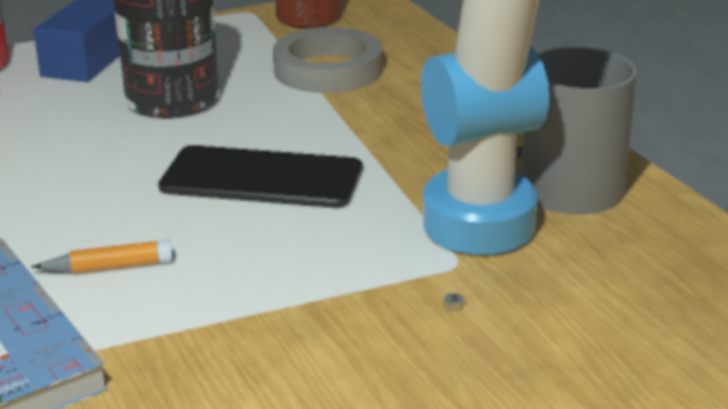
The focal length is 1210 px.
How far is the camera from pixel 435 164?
101.3 cm

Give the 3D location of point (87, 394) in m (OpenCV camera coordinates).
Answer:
(-0.169, 0.116, 0.756)

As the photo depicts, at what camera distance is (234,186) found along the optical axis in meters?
0.966

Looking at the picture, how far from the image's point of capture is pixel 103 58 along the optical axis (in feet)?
3.880

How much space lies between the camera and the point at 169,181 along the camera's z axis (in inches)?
38.37

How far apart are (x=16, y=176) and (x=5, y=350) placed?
0.891 feet

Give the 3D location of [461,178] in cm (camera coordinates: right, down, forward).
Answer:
(7.1, -1.9, 87.9)

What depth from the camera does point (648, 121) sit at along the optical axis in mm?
2621

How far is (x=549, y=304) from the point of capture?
83.4 cm

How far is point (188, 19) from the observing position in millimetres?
1048

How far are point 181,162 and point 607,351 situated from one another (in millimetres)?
397

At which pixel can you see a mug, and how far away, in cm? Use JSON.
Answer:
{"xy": [582, 132], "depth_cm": 90.3}

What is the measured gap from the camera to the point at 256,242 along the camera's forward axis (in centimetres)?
90.8
